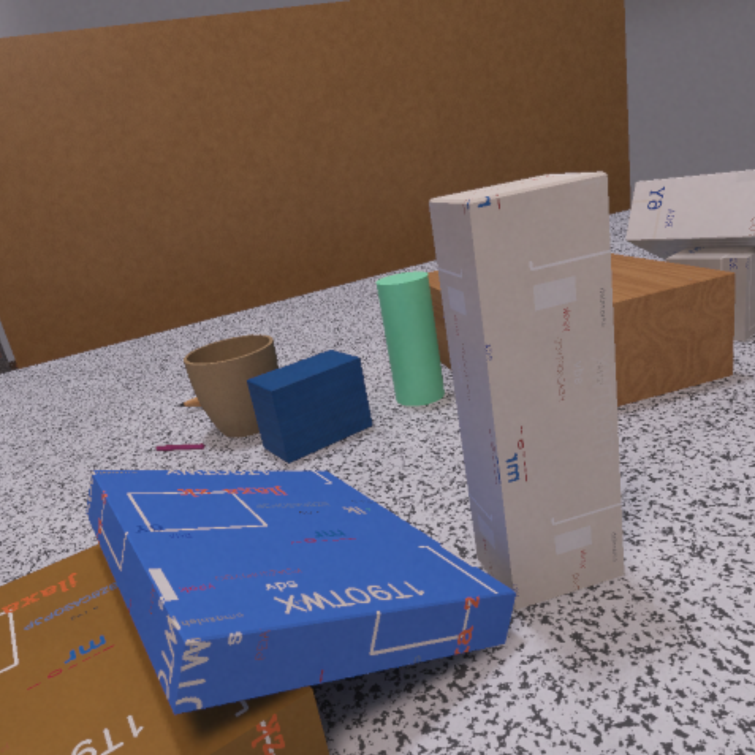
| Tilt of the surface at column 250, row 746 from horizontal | 90° |
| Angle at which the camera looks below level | 19° |
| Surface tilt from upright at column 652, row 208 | 25° |
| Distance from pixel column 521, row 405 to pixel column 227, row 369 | 201 millimetres |
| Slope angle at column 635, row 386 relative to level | 90° |
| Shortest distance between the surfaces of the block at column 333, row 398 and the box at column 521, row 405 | 125 millimetres |
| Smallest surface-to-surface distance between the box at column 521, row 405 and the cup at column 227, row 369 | 167 millimetres |
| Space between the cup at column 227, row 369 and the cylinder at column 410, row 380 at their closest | 64 millimetres |
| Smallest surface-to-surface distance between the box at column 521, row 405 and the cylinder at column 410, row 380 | 143 millimetres |
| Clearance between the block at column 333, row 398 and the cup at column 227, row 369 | 13 millimetres |
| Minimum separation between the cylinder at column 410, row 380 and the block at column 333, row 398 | 28 millimetres |
